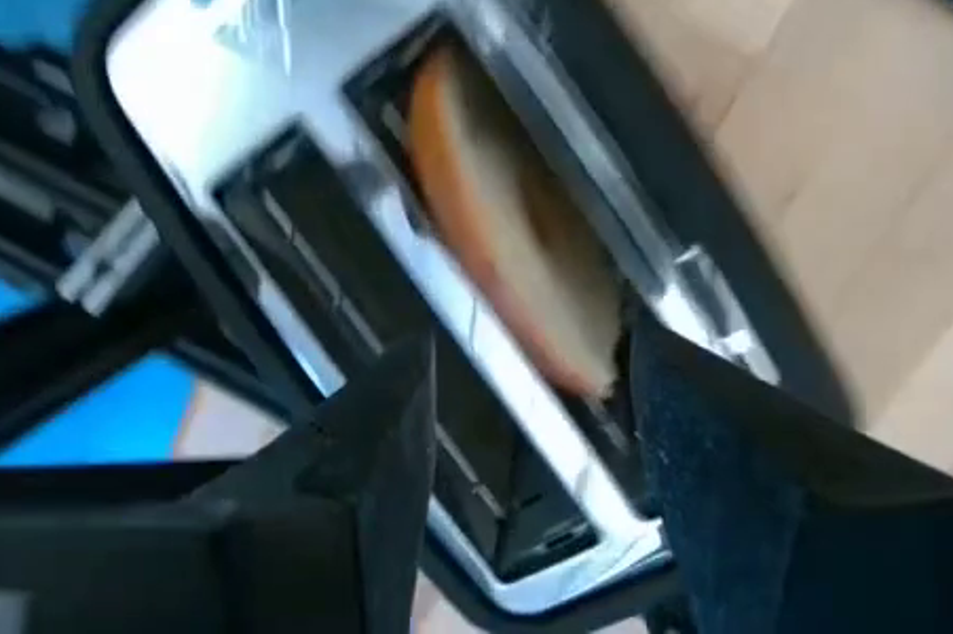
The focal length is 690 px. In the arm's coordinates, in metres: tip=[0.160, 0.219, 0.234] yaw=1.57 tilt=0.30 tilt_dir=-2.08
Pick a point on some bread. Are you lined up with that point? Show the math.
Bread: pixel (503, 241)
Spot straight below the gripper: (566, 275)
Gap right in the picture ≈ -0.015 m
Gap up in the picture ≈ 0.008 m
Picture right, in the arm's axes = (cos(yaw), sin(yaw)) = (cos(1.57), sin(1.57)) = (0.001, 1.000)
Picture up, in the arm's axes = (-sin(yaw), cos(yaw)) = (-1.000, 0.001)
Move = gap right × picture right + gap up × picture up = -0.015 × (0.001, 1.000) + 0.008 × (-1.000, 0.001) = (-0.008, -0.015) m
Target = tip + move = (0.160, 0.219) + (-0.008, -0.015) = (0.152, 0.204) m
Length of the move = √((-0.008)² + (-0.015)²) = 0.017 m
Lined up (within 0.02 m)? 0.017 < 0.02, so yes
